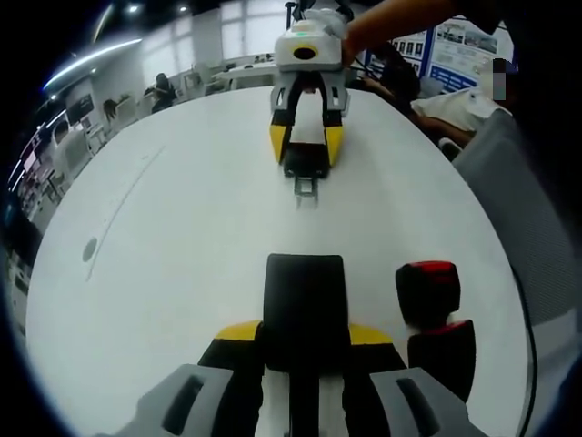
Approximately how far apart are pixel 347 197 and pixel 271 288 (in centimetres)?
13.7

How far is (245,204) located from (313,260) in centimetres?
11.0

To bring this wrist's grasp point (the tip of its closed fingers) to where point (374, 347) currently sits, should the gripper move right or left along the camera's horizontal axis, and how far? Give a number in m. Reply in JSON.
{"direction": "right", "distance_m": 0.032}

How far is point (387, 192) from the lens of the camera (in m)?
0.21

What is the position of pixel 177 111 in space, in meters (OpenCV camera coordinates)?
(-0.415, -0.425, 0.463)

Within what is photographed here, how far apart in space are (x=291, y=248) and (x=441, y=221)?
18.3cm

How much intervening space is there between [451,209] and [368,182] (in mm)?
126

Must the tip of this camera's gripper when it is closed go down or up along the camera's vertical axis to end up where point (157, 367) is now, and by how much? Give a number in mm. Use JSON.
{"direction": "down", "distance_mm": 49}

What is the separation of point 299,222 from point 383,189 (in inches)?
4.49

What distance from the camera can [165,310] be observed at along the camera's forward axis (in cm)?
12.8

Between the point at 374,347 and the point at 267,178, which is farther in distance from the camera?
the point at 267,178

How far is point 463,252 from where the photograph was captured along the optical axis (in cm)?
16.3

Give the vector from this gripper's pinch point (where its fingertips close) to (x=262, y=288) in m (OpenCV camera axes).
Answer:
(-0.032, -0.018, 0.030)

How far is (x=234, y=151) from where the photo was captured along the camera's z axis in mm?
259

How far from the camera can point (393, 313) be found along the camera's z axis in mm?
132

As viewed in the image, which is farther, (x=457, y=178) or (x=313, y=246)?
(x=457, y=178)

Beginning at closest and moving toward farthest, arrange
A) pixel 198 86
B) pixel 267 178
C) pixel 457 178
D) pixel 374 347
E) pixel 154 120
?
pixel 374 347
pixel 267 178
pixel 457 178
pixel 154 120
pixel 198 86

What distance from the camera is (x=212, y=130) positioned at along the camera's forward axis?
315mm

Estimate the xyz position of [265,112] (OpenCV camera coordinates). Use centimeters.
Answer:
(-7.3, -27.2, 36.1)

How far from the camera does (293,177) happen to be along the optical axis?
218 millimetres

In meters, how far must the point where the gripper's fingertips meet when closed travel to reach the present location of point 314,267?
0.04

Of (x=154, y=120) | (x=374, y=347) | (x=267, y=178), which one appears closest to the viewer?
(x=374, y=347)

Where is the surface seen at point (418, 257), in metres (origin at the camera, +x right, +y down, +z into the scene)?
(0.116, 0.021, 0.161)

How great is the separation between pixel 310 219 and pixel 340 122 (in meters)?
0.13

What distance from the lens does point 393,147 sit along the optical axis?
0.918ft

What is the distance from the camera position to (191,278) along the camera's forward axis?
14.7 cm

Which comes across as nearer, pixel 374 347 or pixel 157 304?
pixel 374 347
